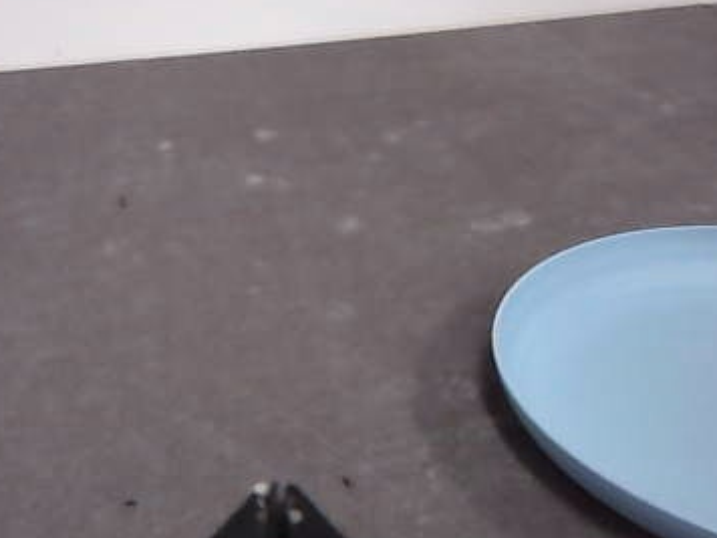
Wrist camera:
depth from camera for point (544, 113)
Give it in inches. Depth: 24.7 inches.
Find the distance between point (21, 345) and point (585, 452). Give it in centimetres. 23.5 centimetres or so.
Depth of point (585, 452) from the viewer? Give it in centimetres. 31.6 centimetres.
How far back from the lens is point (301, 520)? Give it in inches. I'd say 4.6 inches.
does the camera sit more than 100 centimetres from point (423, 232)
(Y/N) N
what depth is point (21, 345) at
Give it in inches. Depth: 15.2 inches.
